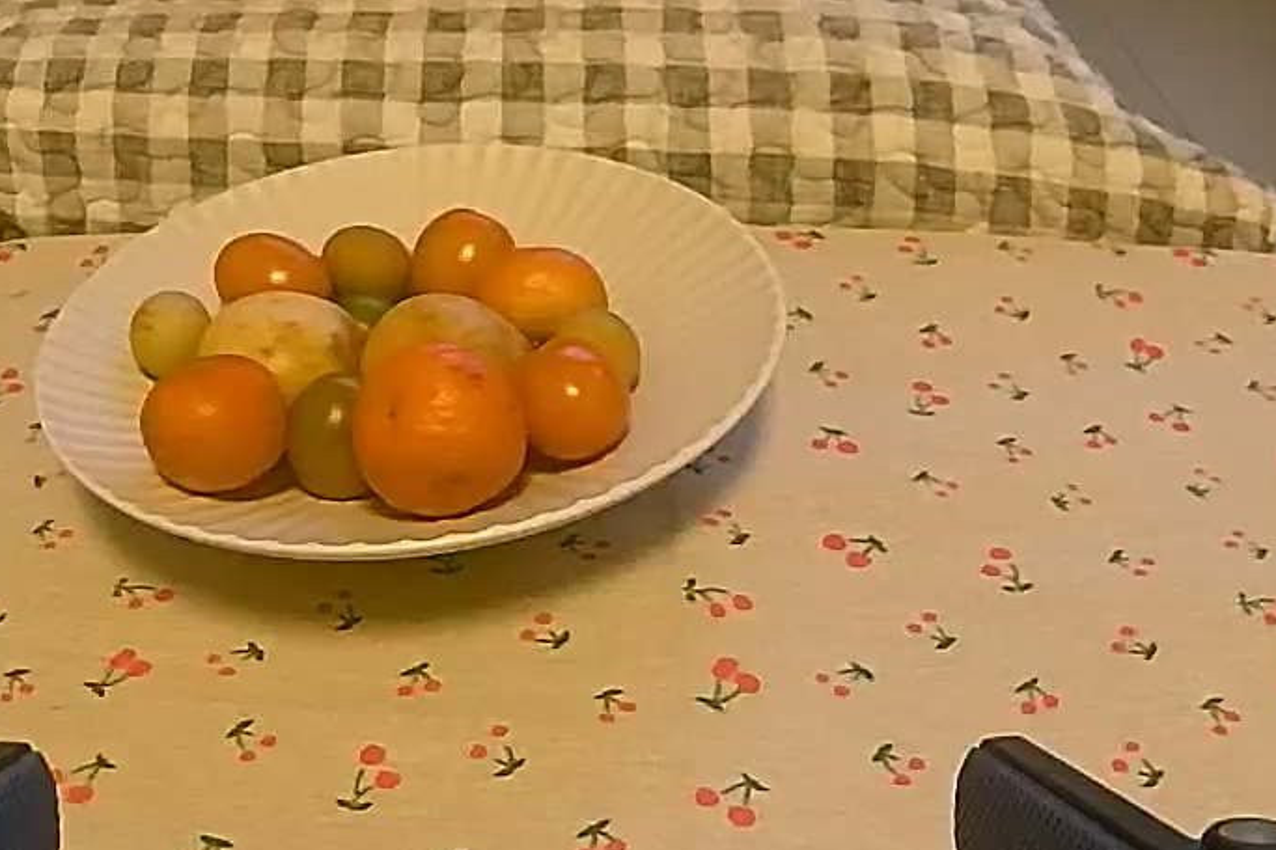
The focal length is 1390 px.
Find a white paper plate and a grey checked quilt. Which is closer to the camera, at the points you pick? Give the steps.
White paper plate: pixel (678, 261), depth ≈ 41.9 cm
Grey checked quilt: pixel (873, 75), depth ≈ 49.7 cm
Compare the depths: 41.9 < 49.7
Closer to the camera: white paper plate
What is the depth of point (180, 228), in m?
0.448
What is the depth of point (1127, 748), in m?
0.302
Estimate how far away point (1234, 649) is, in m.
0.324
